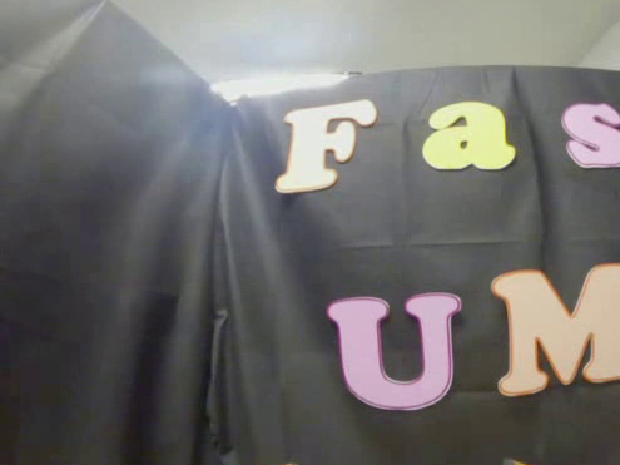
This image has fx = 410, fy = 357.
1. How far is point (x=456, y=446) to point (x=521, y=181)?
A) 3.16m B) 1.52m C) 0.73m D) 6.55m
C)
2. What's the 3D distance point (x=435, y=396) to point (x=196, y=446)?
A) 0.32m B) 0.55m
B)
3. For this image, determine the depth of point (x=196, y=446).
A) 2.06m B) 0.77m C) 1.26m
B)
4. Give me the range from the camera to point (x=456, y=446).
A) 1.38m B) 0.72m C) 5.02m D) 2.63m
B)
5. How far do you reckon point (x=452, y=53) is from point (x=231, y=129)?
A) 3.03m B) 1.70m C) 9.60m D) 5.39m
B)
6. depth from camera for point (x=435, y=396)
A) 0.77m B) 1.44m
A)
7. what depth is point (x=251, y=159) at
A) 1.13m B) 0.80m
A)
